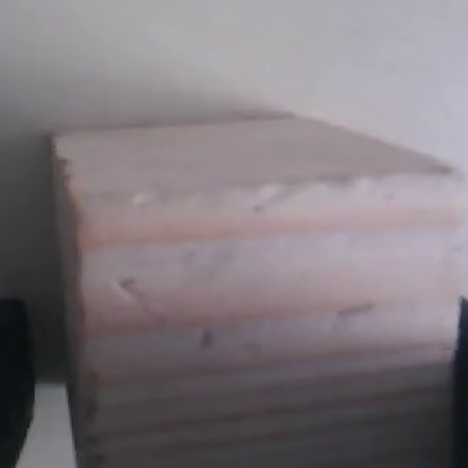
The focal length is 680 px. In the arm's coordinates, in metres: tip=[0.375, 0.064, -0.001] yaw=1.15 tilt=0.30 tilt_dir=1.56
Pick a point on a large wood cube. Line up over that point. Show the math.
Large wood cube: pixel (263, 287)
Where the gripper would land: (225, 349)
Error right in the image ≈ -0.007 m, after correcting for the viewing angle (in raw pixels, the point is right of the landing spot)
Error up in the image ≈ 0.028 m
Image right, in the arm's axes = (cos(yaw), sin(yaw)) = (cos(1.15), sin(1.15)) = (0.408, 0.913)
Image up, in the arm's axes = (-sin(yaw), cos(yaw)) = (-0.913, 0.408)
Move = error right × image right + error up × image up = -0.007 × (0.408, 0.913) + 0.028 × (-0.913, 0.408) = (-0.028, 0.005) m
New position = tip + move = (0.375, 0.064) + (-0.028, 0.005) = (0.347, 0.069) m
Distance to move = √((-0.028)² + 0.005²) = 0.028 m
Lined up already (within 0.02 m)? 0.028 ≥ 0.02, so no
